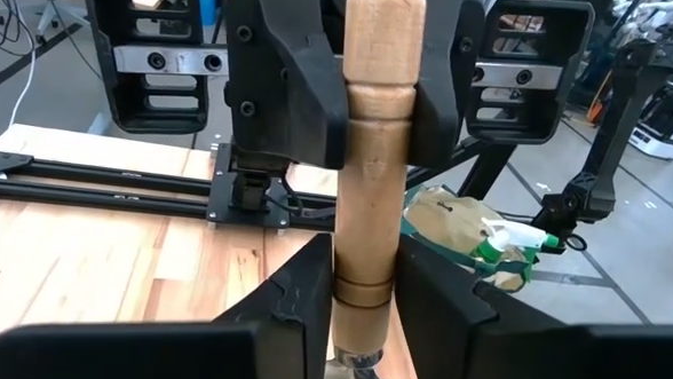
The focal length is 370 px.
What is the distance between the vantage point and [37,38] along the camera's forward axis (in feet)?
8.302

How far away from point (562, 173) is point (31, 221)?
3.981m

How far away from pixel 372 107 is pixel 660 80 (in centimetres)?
72.0

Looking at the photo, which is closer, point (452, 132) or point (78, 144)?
point (452, 132)

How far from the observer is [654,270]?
2.535 m

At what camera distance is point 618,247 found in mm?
2664

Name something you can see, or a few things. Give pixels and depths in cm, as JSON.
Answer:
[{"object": "pale turned-wood tool handle", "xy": [372, 174], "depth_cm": 8.3}]

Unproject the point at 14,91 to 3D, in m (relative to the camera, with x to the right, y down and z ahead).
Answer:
(-1.858, -0.567, 2.078)

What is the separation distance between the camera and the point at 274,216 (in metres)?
0.588

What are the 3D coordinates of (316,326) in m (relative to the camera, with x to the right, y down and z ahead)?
(-0.004, 0.028, 0.074)

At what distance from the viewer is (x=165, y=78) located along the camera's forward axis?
0.493ft

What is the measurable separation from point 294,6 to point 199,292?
0.438 m

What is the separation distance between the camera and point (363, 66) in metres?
0.078

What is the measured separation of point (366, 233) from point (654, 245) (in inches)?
144.82

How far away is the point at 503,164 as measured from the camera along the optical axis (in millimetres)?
589

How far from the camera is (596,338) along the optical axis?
0.117ft

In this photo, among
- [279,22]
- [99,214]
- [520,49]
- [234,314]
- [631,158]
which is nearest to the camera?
[234,314]

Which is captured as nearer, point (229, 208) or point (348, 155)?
point (348, 155)
